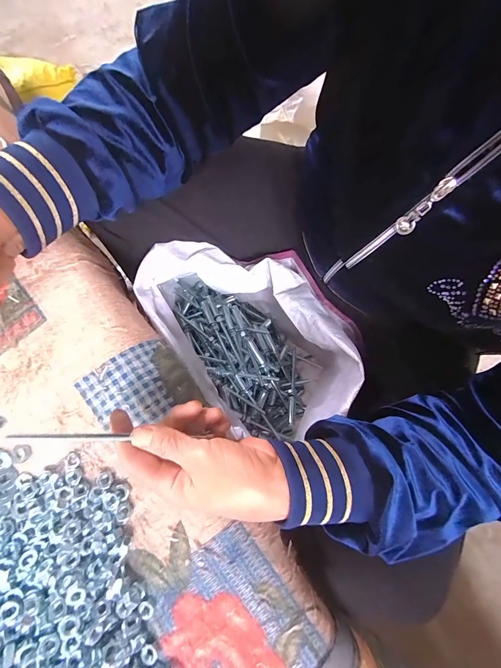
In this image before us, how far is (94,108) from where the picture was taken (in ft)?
0.762

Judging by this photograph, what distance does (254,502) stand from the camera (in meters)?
0.204

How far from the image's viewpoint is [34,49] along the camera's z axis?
1.055 m

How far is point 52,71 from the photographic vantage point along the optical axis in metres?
0.872

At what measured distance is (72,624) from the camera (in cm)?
23.5

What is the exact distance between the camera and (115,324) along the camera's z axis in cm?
31.3

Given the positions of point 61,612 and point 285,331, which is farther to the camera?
point 285,331

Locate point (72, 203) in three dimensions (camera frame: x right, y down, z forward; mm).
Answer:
(-137, -100, 233)

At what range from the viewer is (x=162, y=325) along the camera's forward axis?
0.369 meters

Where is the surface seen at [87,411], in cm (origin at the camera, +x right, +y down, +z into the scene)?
(-15.5, 7.3, 28.8)

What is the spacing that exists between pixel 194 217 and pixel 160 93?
0.144 meters

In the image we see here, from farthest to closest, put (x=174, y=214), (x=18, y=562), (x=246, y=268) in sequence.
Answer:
(x=246, y=268) > (x=174, y=214) > (x=18, y=562)

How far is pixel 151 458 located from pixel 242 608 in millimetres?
154

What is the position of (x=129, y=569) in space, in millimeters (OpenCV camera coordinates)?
(-106, 207, 267)

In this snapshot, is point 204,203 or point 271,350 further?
point 271,350

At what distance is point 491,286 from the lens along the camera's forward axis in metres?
0.204

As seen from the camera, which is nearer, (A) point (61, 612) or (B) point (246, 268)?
(A) point (61, 612)

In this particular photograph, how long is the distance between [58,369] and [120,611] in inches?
8.51

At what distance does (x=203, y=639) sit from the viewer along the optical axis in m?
0.255

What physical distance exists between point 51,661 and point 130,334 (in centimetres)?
26.1

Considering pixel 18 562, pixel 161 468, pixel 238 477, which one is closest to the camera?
pixel 238 477

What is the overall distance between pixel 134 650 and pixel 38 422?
208mm

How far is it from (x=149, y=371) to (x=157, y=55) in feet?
0.867
